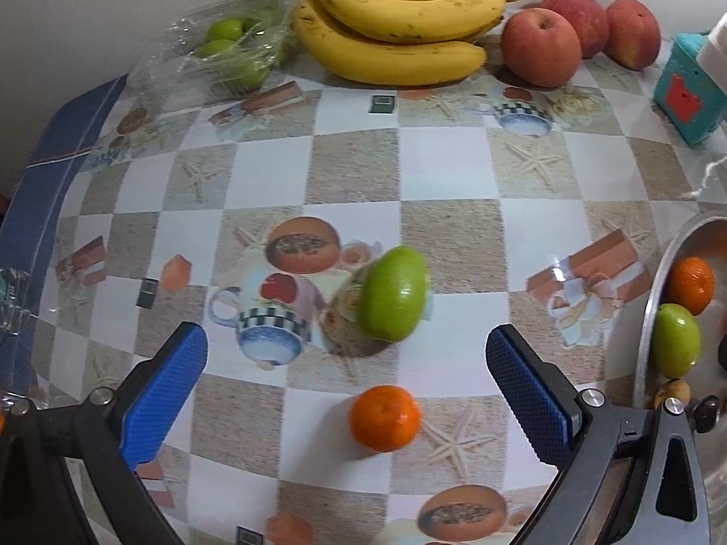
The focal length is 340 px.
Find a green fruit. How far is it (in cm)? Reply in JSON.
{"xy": [391, 304], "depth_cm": 16.5}
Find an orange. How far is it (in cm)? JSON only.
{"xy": [385, 415], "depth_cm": 14.4}
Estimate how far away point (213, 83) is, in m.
0.299
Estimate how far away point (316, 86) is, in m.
0.290
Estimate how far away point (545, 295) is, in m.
0.177
